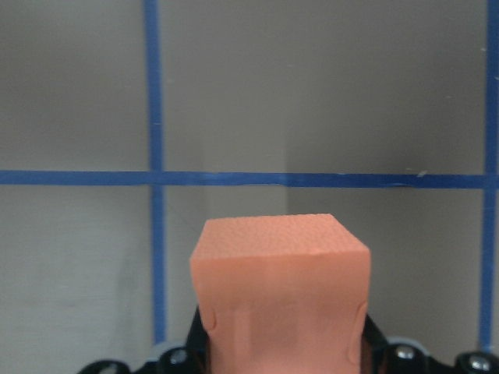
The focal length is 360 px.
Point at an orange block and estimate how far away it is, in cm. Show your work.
Position in the image: (281, 280)
Edges: (197, 294), (367, 294)
Size in pixels = 367 - 197 = 170 px
Real size ≈ 5.7 cm
Distance = focal length · real size / size in pixels = 360 · 5.7 / 170 = 12.1 cm
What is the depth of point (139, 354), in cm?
26.3
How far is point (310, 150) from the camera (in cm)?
25.2
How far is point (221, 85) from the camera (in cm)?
24.8
